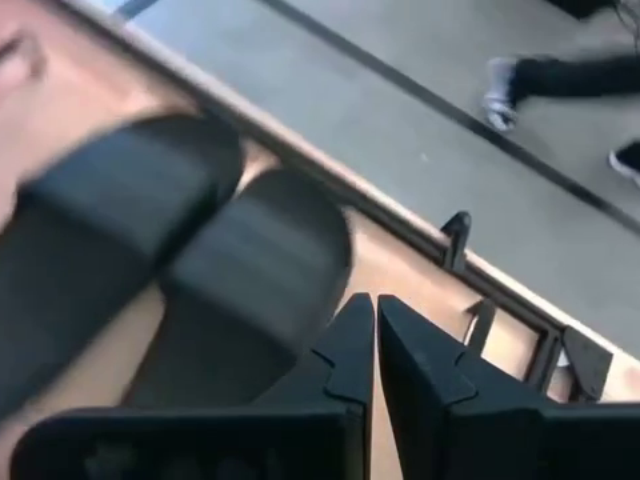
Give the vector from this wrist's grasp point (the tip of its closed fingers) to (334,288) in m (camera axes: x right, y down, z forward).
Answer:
(-0.007, 0.015, 0.194)

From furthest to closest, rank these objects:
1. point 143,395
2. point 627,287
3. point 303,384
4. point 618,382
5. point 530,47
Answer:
point 530,47
point 627,287
point 618,382
point 143,395
point 303,384

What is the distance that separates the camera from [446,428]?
0.186ft

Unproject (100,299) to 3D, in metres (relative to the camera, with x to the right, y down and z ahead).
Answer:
(-0.139, 0.038, 0.284)

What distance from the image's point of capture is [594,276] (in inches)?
59.42

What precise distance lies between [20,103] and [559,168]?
1771mm

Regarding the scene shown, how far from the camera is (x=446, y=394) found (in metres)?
0.059

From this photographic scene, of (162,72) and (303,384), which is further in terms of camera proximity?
(162,72)

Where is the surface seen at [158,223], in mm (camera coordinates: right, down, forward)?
(-112, -12, 308)

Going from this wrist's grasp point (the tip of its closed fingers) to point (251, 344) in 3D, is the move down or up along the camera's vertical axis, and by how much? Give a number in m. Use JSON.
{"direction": "down", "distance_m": 0.048}

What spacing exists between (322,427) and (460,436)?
26 millimetres

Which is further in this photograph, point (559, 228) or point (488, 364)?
point (559, 228)

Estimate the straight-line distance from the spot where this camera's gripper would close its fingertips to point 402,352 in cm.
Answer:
3.2

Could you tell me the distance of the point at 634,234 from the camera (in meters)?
1.619

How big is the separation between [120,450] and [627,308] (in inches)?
72.20

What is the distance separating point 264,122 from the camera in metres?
0.551

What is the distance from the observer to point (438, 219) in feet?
4.926

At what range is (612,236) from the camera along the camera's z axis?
5.247ft

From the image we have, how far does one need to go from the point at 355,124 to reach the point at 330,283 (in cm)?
141.0

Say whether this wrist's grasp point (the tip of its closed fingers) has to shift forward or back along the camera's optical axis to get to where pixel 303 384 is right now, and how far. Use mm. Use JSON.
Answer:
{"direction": "back", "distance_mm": 44}

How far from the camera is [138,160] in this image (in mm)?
326

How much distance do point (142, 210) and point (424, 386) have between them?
28.5 cm

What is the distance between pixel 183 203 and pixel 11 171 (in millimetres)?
289

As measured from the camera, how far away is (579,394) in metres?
0.452

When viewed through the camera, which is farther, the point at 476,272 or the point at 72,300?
the point at 476,272

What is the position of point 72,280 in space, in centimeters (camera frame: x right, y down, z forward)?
(-15.7, 2.6, 28.4)

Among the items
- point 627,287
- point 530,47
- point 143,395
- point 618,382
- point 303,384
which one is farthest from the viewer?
point 530,47
